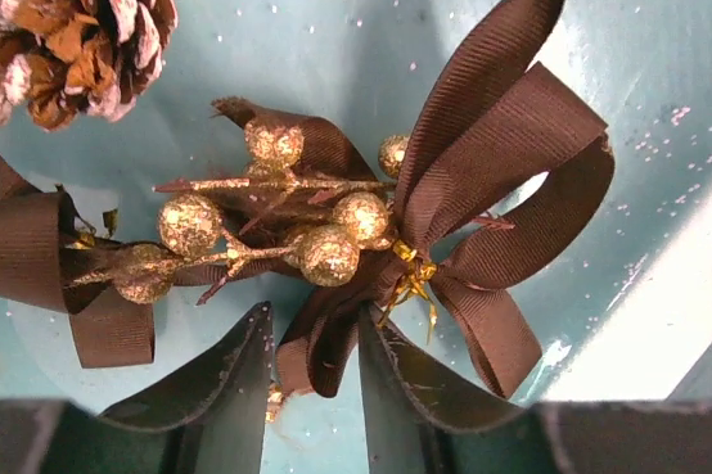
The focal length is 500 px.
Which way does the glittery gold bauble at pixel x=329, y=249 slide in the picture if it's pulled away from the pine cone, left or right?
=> right
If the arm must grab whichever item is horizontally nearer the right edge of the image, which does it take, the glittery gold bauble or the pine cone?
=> the glittery gold bauble
